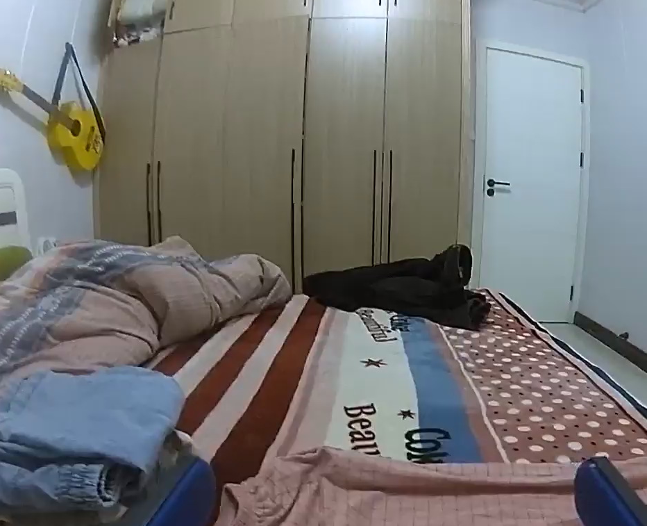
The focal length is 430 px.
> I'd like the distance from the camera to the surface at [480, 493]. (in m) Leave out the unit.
0.40
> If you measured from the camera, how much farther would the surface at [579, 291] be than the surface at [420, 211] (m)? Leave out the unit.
0.54
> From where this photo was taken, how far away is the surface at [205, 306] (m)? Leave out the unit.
1.10
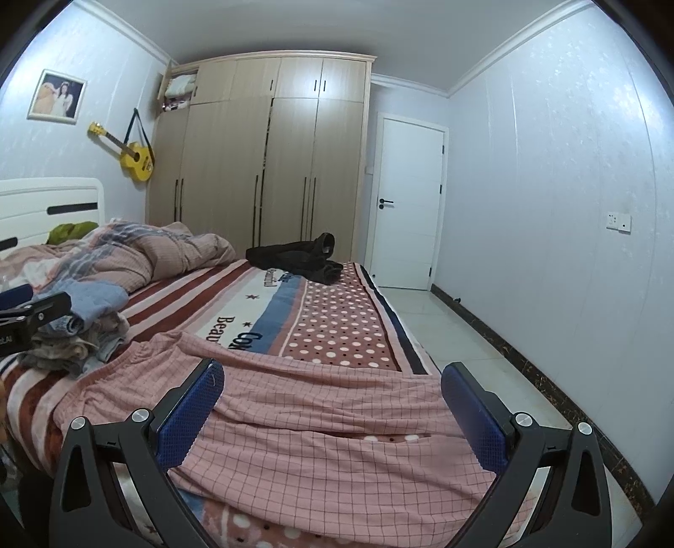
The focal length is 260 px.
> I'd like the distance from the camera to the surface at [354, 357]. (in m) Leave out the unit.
0.55
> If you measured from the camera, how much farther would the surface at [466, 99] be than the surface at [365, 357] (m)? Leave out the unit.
1.38
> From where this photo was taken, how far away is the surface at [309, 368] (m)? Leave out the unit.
0.48
